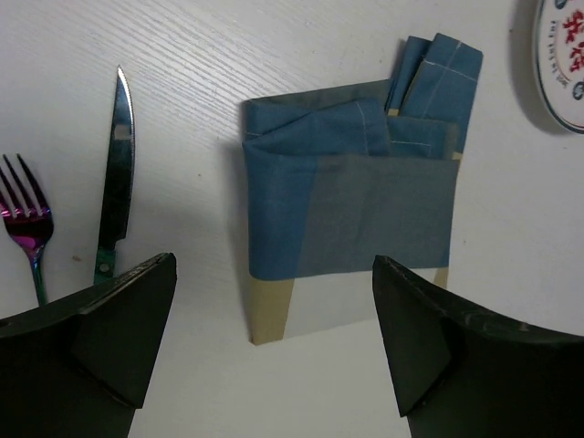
the surface at (539, 237)–the surface at (228, 321) distance (cm)	36.7
proximity winner the surface at (201, 101) vs the surface at (228, 321)	surface at (201, 101)
Euclidean distance the surface at (201, 101) to the surface at (168, 62) (cm)	3.1
the surface at (385, 153) camera distance (cm)	27.9
which farther the surface at (20, 214) or the surface at (539, 237)	surface at (539, 237)
the surface at (192, 39) range from camera (cm)	23.5
